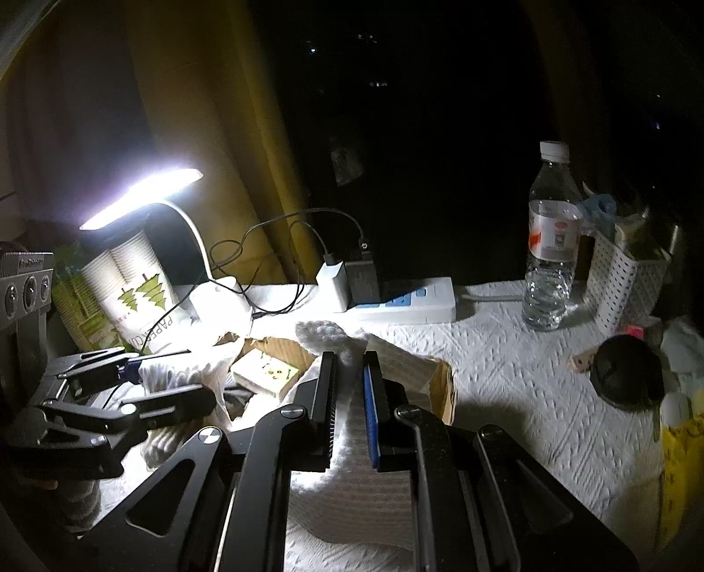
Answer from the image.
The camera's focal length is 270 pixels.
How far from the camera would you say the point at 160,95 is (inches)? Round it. 13 inches
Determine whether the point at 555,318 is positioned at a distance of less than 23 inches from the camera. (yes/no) yes
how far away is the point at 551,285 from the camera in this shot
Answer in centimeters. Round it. 24 centimeters
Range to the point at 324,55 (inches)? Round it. 15 inches
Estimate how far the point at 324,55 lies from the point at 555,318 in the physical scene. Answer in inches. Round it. 24 inches
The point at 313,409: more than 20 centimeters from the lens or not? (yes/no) no
